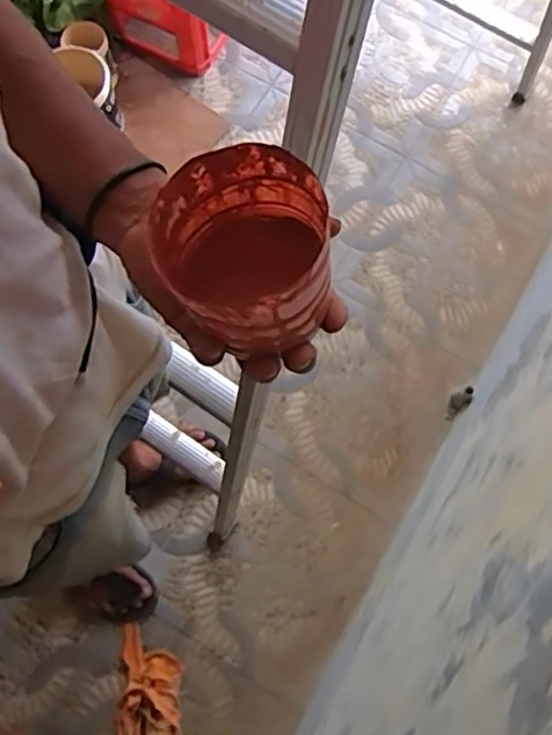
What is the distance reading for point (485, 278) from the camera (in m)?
1.536

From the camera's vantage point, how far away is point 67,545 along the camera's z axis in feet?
2.050

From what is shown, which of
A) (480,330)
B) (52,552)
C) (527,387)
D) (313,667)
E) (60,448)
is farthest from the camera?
(480,330)

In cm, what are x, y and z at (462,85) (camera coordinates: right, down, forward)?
(48.8, -73.9, 167.3)

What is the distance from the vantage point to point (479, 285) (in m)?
1.531

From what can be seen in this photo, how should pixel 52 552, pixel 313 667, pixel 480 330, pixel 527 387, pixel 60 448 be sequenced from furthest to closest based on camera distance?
1. pixel 480 330
2. pixel 313 667
3. pixel 527 387
4. pixel 52 552
5. pixel 60 448

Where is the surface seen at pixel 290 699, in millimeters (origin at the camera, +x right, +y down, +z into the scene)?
(30, 658, 1404)

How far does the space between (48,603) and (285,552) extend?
0.483 metres

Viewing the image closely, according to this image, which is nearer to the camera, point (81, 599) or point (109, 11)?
point (81, 599)

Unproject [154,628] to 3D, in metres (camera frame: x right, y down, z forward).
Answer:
(-0.239, 0.512, 1.377)

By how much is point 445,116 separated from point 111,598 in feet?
4.483

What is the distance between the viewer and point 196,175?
333mm

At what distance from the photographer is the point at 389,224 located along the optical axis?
158.3 cm

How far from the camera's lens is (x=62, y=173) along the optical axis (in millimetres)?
425

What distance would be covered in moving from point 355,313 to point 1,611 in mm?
948

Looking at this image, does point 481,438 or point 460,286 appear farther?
point 460,286

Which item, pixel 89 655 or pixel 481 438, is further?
pixel 89 655

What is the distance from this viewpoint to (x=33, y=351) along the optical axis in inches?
15.89

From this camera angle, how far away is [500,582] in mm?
741

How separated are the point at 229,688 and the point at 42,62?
49.13 inches

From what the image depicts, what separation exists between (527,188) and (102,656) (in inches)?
55.36

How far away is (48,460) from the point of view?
1.515 ft

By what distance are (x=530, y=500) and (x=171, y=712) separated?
0.862m
